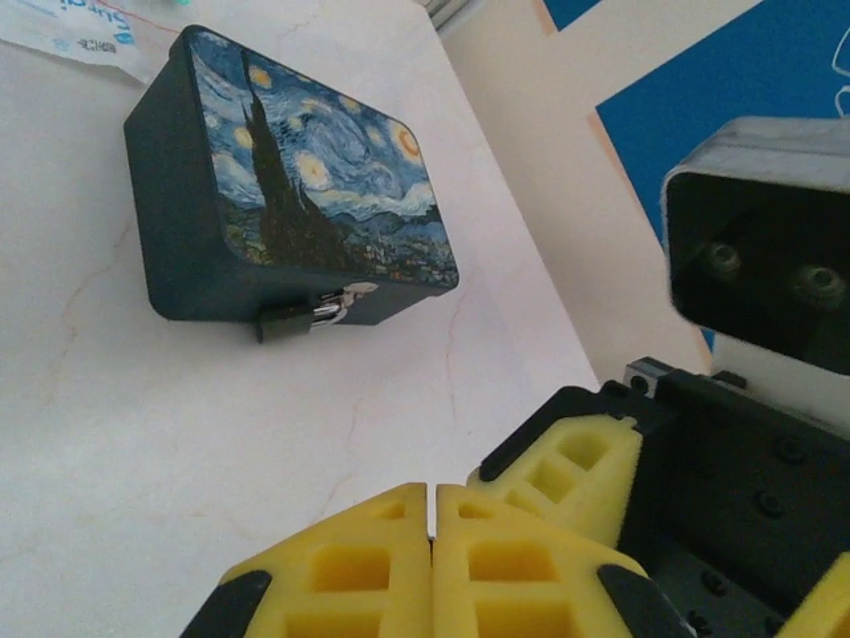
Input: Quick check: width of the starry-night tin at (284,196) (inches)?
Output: Close to 7.2 in.
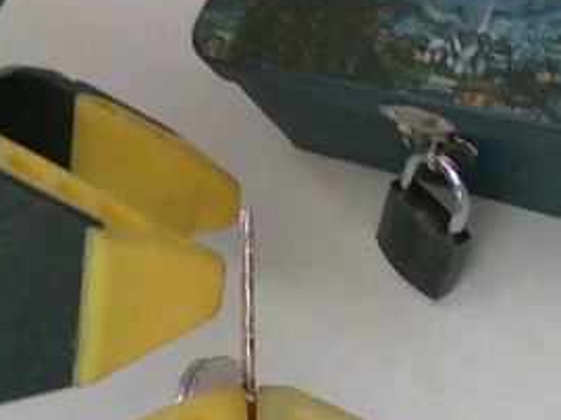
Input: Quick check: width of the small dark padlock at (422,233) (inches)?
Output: Close to 1.1 in.
